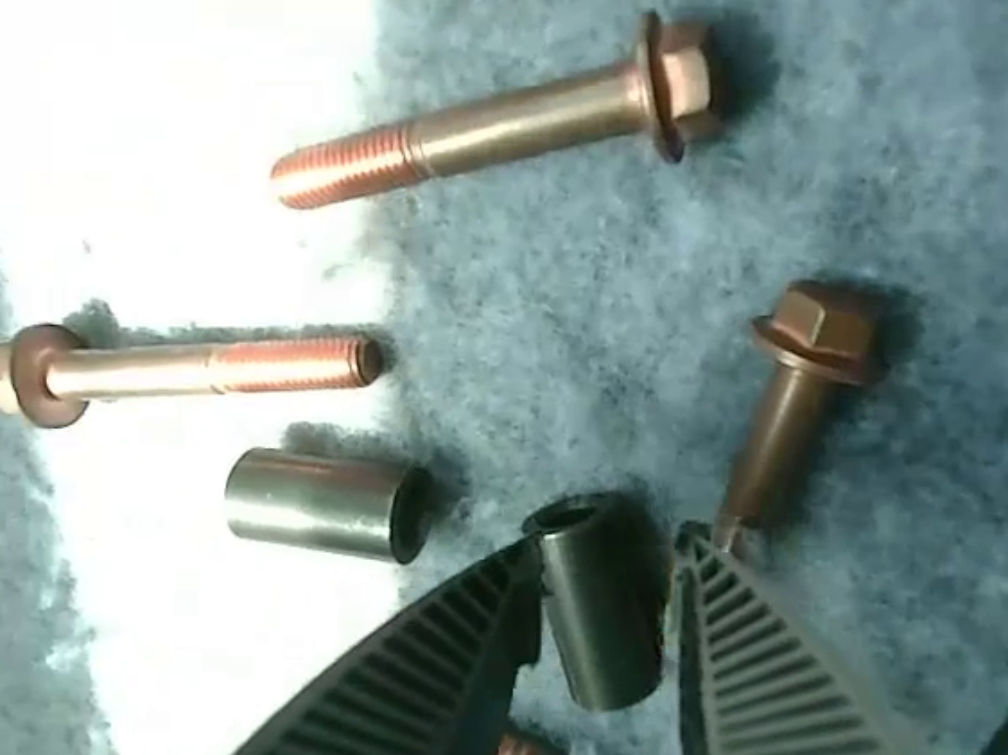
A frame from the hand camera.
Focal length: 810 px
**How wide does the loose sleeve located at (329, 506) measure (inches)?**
Maybe 0.7 in.

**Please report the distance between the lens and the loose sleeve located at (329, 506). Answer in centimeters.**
14.1 cm from the camera.

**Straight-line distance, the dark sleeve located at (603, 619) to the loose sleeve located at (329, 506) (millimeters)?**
Around 51 mm.

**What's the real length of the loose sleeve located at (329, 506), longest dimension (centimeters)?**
Probably 3.6 cm.

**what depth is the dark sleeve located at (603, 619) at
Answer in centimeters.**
13.5 cm from the camera.

